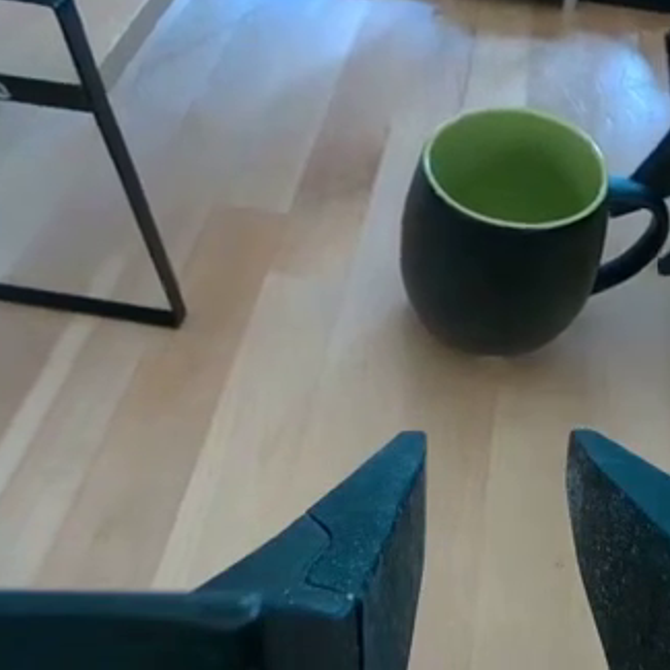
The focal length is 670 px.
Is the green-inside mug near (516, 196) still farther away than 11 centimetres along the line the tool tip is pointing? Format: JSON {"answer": true}
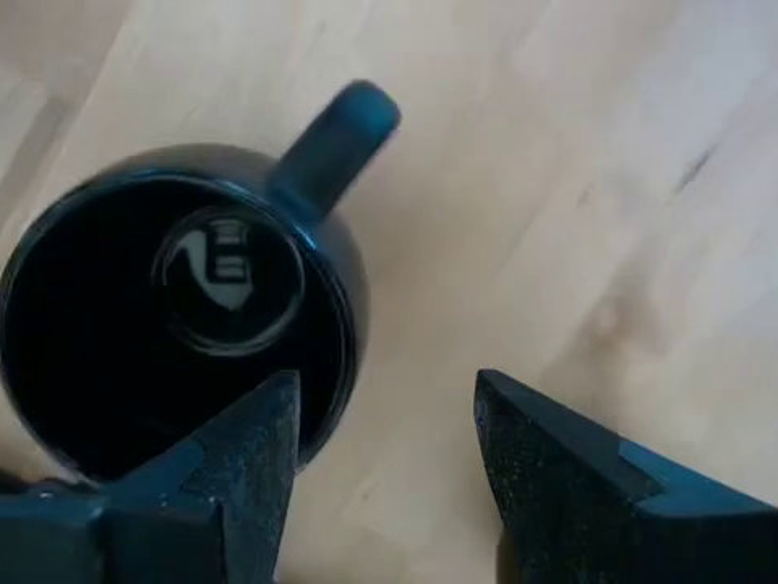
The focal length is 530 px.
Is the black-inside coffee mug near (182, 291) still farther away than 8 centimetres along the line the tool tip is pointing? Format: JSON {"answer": true}
